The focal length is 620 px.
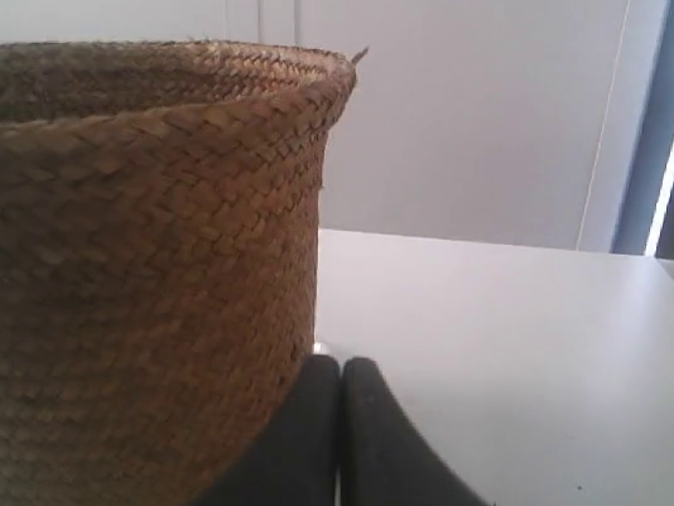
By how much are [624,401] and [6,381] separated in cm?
40.8

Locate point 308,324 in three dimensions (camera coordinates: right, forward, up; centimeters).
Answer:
(-1.5, 33.3, -3.8)

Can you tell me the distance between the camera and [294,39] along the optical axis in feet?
3.80

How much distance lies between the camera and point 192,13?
116.6cm

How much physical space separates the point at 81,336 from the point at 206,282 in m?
0.05

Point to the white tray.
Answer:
(319,348)

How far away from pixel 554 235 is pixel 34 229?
1.16 metres

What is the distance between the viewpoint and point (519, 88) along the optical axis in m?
1.14

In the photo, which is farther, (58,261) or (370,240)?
(370,240)

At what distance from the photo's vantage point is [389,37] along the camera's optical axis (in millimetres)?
1135

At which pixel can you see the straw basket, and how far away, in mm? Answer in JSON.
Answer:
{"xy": [129, 289], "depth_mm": 230}

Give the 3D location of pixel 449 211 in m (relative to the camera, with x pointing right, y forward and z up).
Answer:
(0.228, 1.250, 0.084)

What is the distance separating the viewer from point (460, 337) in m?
0.54

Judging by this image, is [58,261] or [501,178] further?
[501,178]

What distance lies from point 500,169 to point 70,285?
3.541 feet

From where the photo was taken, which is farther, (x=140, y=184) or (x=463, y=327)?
(x=463, y=327)

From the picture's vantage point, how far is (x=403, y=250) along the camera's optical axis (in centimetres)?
70.9

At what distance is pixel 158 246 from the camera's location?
22.6 cm

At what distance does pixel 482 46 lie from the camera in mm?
1123
